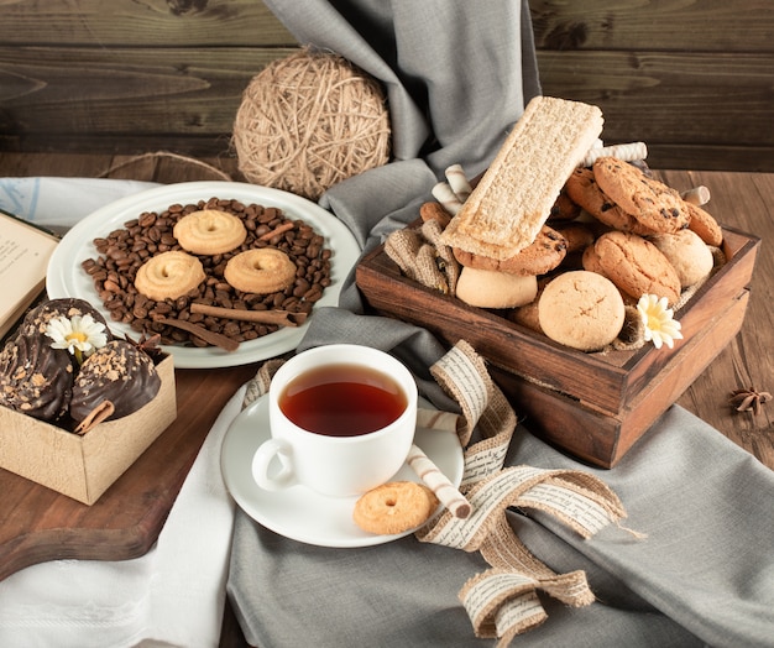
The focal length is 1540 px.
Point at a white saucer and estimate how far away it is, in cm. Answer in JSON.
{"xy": [307, 502], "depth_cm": 96.4}
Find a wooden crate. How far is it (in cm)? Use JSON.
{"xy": [571, 376], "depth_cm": 99.2}
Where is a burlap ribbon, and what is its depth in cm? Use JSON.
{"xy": [500, 491], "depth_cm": 97.0}
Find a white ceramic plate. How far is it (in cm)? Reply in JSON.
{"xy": [184, 194], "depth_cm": 127.7}
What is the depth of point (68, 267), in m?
1.167
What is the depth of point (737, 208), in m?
1.351
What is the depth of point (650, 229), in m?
1.022
